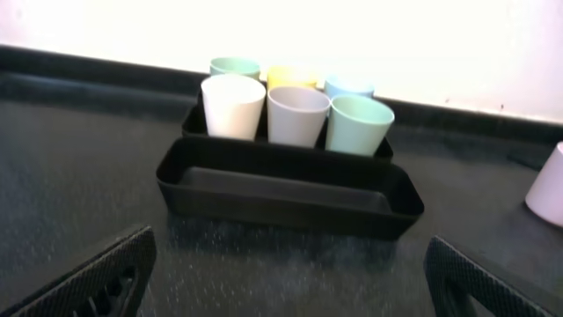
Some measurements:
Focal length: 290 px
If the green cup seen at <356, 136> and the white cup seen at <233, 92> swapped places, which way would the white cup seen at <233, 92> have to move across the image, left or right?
right
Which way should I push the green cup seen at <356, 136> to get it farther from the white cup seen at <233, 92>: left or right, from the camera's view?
right
